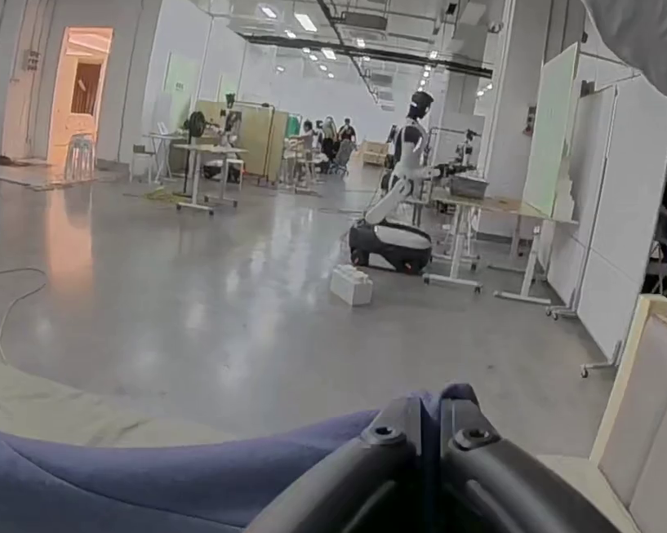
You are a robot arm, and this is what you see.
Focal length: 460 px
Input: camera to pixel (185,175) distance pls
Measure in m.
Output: approximately 6.12m
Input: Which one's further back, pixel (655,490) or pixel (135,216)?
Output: pixel (135,216)
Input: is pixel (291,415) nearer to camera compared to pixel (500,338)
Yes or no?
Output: yes
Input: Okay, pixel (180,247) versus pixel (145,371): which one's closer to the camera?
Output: pixel (145,371)
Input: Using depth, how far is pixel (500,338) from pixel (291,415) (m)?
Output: approximately 1.53m
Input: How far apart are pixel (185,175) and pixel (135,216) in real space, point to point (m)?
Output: approximately 1.59m
